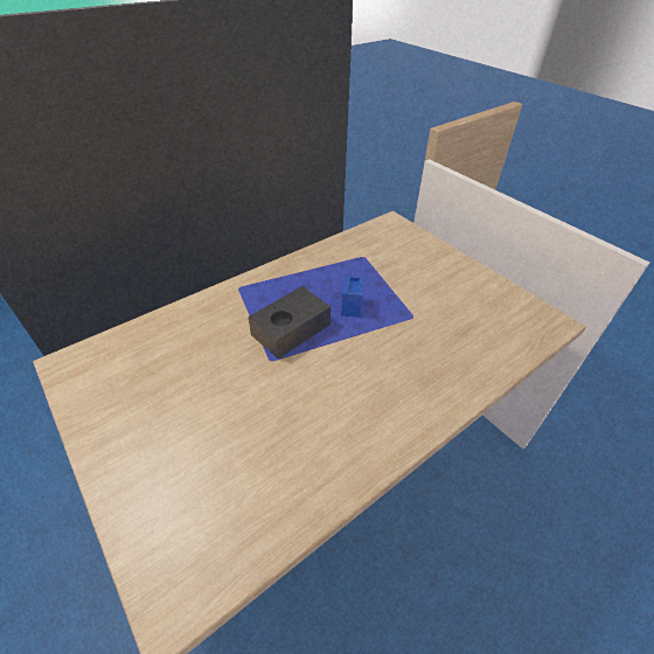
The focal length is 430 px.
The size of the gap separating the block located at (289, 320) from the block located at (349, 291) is 4 cm.
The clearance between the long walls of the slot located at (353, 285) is 2 cm.
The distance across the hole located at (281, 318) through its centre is 5 cm.
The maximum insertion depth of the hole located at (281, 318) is 2 cm.
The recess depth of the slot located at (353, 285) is 1 cm.
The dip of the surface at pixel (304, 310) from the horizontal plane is 0°.
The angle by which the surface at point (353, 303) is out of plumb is 0°.
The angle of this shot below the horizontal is 45°.
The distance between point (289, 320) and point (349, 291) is 15 cm.
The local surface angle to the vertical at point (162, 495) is 90°.
